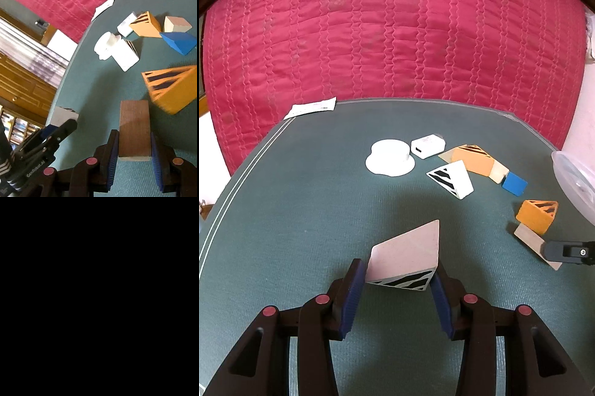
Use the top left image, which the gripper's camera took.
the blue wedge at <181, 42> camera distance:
0.115 metres
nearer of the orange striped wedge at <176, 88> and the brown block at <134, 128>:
the orange striped wedge
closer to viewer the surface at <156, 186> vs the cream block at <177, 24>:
the surface at <156, 186>
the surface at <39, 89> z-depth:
2.409 metres
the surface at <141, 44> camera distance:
0.192 metres
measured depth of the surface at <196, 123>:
0.087 metres
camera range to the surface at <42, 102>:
2.469 metres
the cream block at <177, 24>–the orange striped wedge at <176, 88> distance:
0.092 metres
